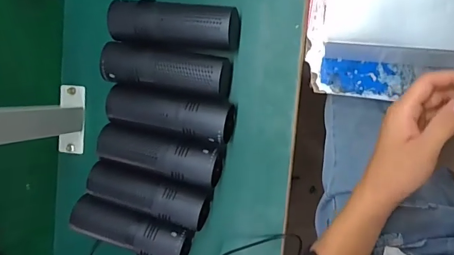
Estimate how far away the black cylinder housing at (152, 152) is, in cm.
52.7
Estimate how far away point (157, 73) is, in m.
0.490
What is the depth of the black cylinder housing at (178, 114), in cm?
52.1
